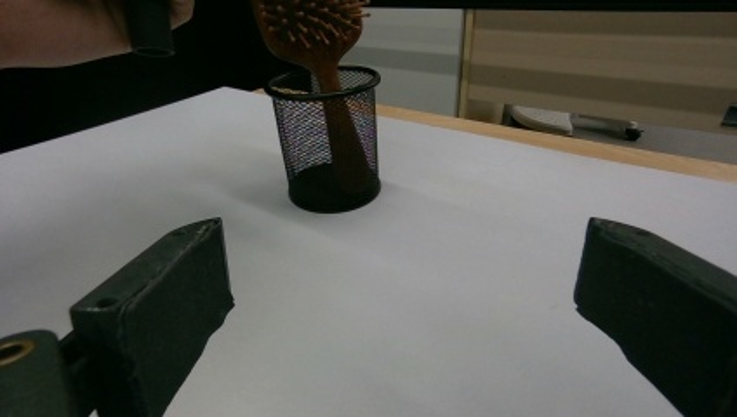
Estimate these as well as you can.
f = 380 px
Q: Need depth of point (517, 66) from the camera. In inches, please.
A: Estimated at 53.3 in.
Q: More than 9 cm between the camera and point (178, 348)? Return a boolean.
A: False
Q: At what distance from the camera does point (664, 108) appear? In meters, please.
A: 1.175 m or so.
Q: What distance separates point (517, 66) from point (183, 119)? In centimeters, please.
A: About 120.9 cm, straight-line.
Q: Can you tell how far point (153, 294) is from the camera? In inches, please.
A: Somewhere near 2.4 in.
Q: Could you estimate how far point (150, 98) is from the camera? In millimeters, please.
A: Approximately 1075 mm.
